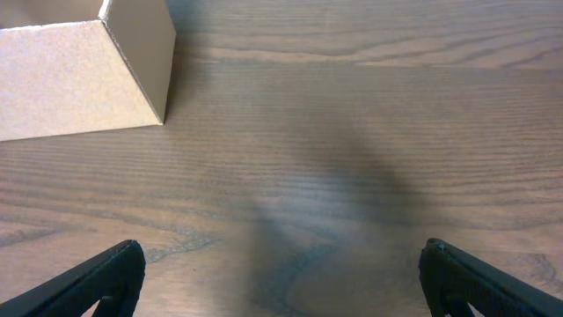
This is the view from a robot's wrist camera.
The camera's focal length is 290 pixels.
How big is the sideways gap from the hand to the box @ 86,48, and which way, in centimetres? It's 12.3 centimeters to the left.
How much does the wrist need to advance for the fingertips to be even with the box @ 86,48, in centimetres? Still 11.9 centimeters.
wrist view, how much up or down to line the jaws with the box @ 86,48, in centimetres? Estimate: 5.9 centimeters up.
